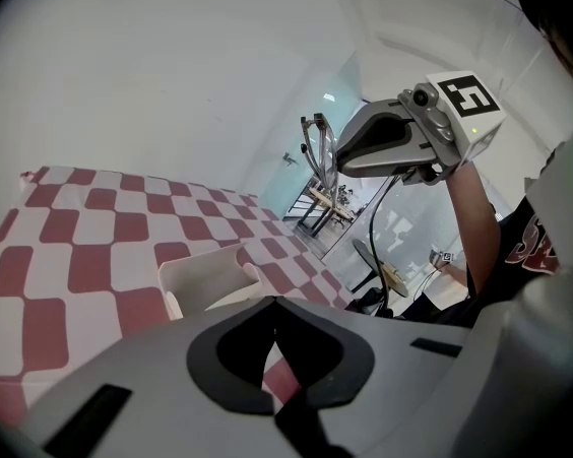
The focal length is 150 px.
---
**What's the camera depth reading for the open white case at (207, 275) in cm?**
Somewhere near 23 centimetres.

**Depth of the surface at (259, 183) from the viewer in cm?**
154 centimetres.

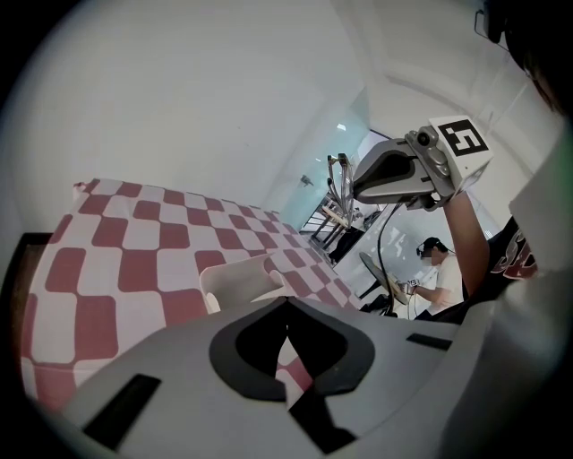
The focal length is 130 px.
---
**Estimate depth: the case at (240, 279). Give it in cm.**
Looks like 25 centimetres.

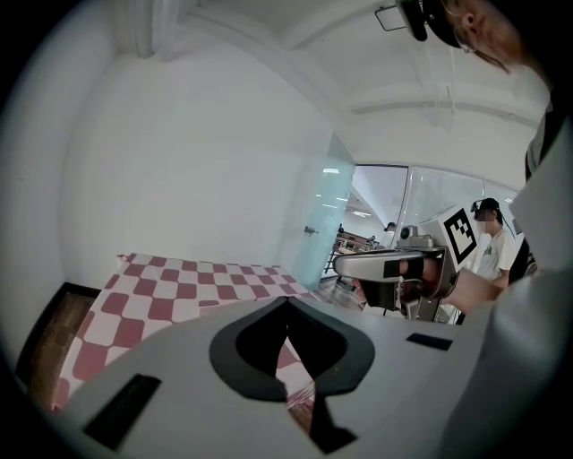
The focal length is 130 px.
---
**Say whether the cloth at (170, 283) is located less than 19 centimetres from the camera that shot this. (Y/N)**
N

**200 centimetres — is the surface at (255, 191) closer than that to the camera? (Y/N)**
Y

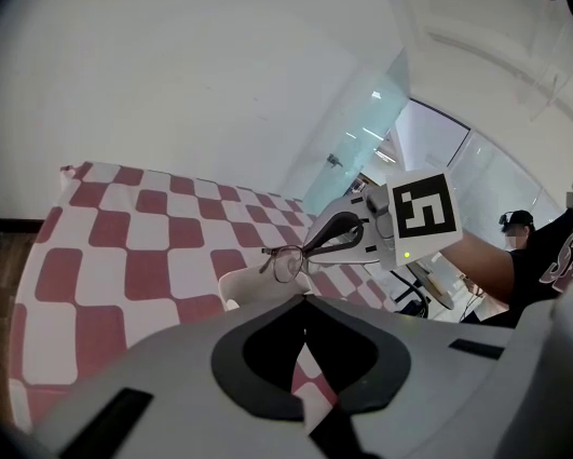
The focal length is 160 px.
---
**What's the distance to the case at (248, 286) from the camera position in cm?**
Somewhere near 26 centimetres.

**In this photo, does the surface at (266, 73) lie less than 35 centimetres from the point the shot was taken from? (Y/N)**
N

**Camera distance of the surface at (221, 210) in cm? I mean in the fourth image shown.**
Looks like 41 centimetres.

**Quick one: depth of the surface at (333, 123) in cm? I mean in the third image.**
I'd estimate 181 centimetres.

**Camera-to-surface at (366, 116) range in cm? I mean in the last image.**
Its depth is about 129 centimetres.

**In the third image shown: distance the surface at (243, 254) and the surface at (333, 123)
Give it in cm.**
Roughly 238 centimetres.

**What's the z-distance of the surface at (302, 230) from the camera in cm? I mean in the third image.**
About 173 centimetres.

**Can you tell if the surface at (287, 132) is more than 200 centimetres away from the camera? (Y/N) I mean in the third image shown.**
N

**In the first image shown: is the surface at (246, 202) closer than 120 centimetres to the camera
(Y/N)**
Y

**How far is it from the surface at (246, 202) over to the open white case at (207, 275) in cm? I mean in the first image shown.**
The distance is about 43 centimetres.

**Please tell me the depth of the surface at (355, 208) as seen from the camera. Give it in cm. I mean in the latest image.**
Approximately 19 centimetres.

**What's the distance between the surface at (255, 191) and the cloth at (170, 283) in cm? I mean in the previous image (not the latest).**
~106 centimetres

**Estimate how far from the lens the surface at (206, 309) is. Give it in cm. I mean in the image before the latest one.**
Depth: 29 centimetres.

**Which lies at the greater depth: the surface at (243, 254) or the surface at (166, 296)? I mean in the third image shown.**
That would be the surface at (243, 254).

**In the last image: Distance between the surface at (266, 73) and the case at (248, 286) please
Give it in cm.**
Just about 110 centimetres.

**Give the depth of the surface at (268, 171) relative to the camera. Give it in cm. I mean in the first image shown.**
Roughly 150 centimetres.

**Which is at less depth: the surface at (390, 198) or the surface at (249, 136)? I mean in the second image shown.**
It's the surface at (390, 198).

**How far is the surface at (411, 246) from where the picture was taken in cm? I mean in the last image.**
The surface at (411, 246) sits about 12 centimetres away.

